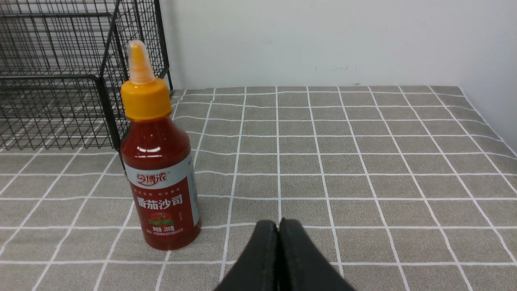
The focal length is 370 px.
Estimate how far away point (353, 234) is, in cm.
34.0
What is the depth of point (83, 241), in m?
0.332
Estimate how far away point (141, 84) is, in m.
0.255
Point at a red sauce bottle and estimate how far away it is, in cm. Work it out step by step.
Position in the image: (156, 158)
Edges: (121, 150), (189, 139)
Apparent size = sqrt((189 - 121)**2 + (150 - 139)**2) = 69 px
Real size ~ 5.1 cm
Depth = focal length * real size / apparent size = 370 * 5.1 / 69 = 27.3 cm
